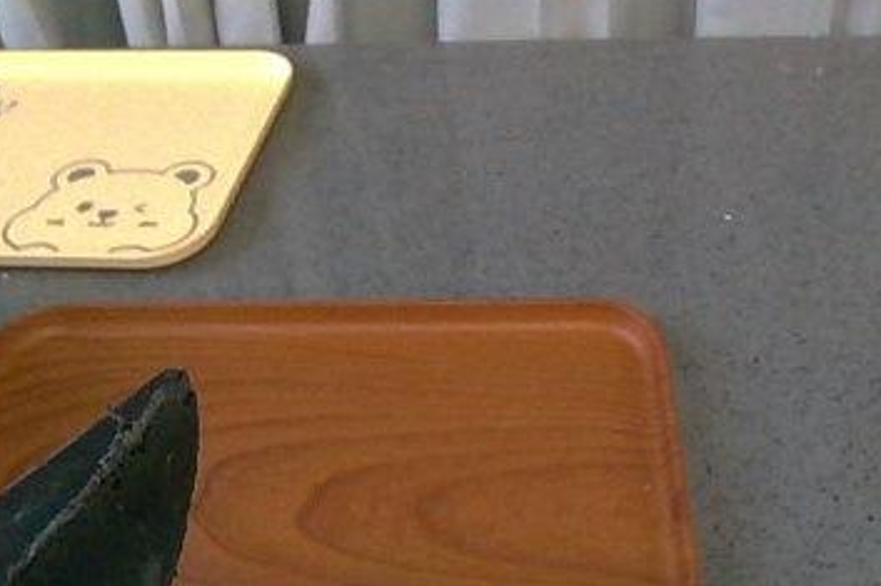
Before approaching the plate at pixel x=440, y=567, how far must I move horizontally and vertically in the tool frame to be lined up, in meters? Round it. left by 0.04; down by 0.23
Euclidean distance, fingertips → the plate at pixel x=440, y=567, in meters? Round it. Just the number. 0.28
